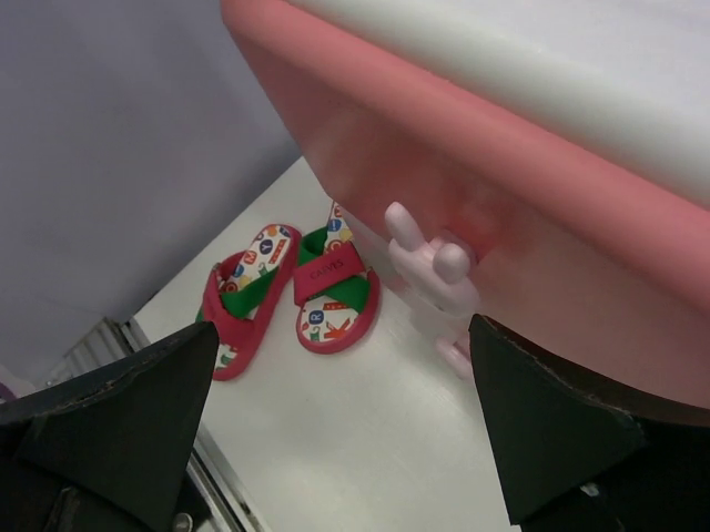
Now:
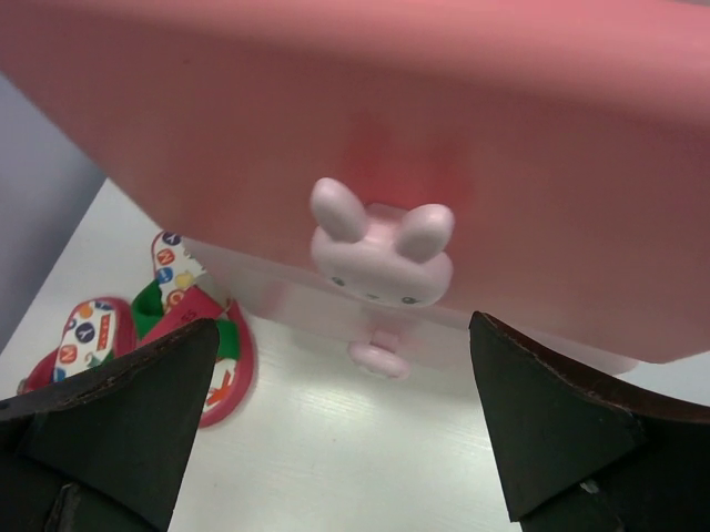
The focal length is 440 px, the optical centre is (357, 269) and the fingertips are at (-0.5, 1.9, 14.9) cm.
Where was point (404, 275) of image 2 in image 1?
[436, 287]
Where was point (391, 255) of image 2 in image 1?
[430, 269]
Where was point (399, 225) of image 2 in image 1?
[438, 250]
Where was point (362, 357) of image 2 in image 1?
[443, 353]
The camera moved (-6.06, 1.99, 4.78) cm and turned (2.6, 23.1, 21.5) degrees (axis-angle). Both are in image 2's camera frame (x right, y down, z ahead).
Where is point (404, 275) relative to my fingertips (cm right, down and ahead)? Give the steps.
Match in image 1: (436, 287)
Lens distortion: small
With the camera's turn undone = (436, 287) rotated by (-2.6, -23.1, -21.5) degrees = (265, 310)
Parallax in x = 265 - 404 = -139 px
Pixels from centre = 265 - 357 = -92 px
Depth = (focal length * move right - pixels from centre * move ahead) / parallax = (440 * (-6.06) - (-92) * 4.78) / (-139) = (-2666.4 - (-439.76)) / (-139) = -2226.64 / (-139) = 16.0 cm
Right of the camera = (x - centre x) * depth / focal length = (404 - 357) * 16.0 / 440 = 1.7 cm
Down from the camera = (y - centre y) * depth / focal length = (275 - 269) * 16.0 / 440 = 0.2 cm
From the fingertips = (right, down, depth) - fingertips = (1.7, 0.2, 16.0) - (-0.5, 1.9, 14.9) = (2.2, -1.7, 1.1) cm
Between the fingers? no
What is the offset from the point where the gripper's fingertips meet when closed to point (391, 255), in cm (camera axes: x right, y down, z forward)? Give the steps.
Match in image 1: (430, 269)
Lens distortion: small
With the camera's turn undone = (430, 269) rotated by (-2.6, -23.1, -21.5) degrees = (253, 295)
Parallax in x = 253 - 391 = -138 px
Pixels from centre = 253 - 357 = -104 px
Depth = (focal length * move right - pixels from centre * move ahead) / parallax = (440 * (-6.06) - (-104) * 4.78) / (-138) = (-2666.4 - (-497.12)) / (-138) = -2169.28 / (-138) = 15.7 cm
Right of the camera = (x - centre x) * depth / focal length = (391 - 357) * 15.7 / 440 = 1.2 cm
Down from the camera = (y - centre y) * depth / focal length = (255 - 269) * 15.7 / 440 = -0.5 cm
From the fingertips = (right, down, depth) - fingertips = (1.2, -0.5, 15.7) - (-0.5, 1.9, 14.9) = (1.7, -2.4, 0.8) cm
Between the fingers? no
